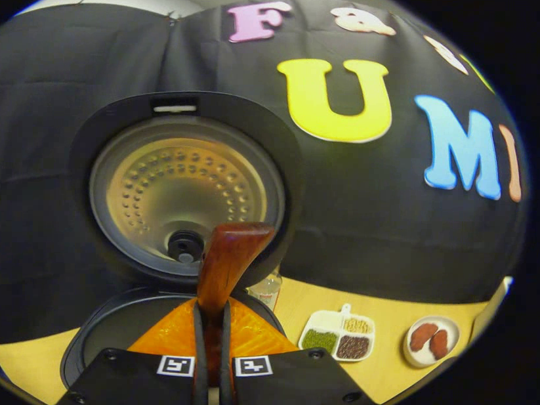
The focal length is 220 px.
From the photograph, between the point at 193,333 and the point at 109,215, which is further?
the point at 109,215

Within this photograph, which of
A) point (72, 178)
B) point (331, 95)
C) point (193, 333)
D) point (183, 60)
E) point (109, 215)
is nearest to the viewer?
point (193, 333)

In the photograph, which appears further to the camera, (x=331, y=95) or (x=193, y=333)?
(x=331, y=95)

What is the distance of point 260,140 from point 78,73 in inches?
39.97

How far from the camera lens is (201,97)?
13.1 cm

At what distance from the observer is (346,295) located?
50.1 centimetres

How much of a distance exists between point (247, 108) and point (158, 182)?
0.121 metres

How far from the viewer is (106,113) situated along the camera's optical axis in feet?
0.378

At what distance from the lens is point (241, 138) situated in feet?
0.542

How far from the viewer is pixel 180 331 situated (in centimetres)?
8.2

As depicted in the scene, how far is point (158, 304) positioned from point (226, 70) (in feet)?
2.971

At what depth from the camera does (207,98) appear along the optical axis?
13.3 centimetres

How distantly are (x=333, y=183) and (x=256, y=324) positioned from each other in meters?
0.583

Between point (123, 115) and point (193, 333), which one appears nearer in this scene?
point (193, 333)

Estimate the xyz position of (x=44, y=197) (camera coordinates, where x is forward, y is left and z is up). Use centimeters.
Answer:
(40.7, 76.7, 3.0)

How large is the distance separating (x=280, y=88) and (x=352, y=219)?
54.1cm

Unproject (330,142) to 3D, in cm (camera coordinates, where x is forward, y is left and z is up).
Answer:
(58.8, -18.8, 19.7)

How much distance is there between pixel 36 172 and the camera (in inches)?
14.60

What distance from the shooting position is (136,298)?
203mm

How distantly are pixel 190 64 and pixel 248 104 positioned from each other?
0.937 meters

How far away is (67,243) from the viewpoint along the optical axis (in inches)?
19.03

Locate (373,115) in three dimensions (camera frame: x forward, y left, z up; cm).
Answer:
(52.8, -33.1, 28.7)

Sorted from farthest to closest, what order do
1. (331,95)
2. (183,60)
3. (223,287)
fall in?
(183,60)
(331,95)
(223,287)
